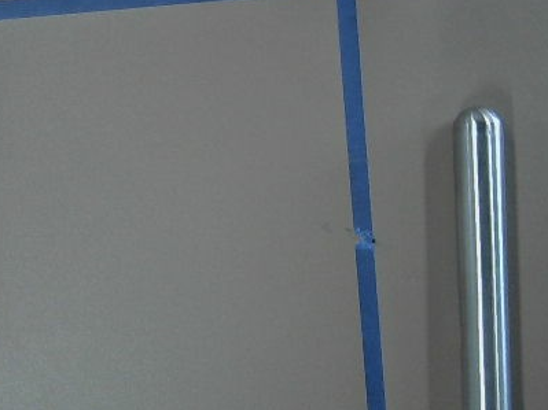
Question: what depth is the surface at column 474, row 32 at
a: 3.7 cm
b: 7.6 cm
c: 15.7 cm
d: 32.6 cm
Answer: d: 32.6 cm

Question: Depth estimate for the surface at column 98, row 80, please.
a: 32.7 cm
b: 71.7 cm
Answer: a: 32.7 cm

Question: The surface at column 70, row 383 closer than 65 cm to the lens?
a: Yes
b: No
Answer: a: Yes

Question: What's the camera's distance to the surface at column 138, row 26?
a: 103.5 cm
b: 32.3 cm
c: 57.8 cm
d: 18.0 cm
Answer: b: 32.3 cm

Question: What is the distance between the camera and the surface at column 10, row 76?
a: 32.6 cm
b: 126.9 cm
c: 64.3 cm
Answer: a: 32.6 cm

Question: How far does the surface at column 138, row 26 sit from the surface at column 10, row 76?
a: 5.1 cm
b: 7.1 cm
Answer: b: 7.1 cm

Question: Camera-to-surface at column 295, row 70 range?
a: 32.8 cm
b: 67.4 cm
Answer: a: 32.8 cm

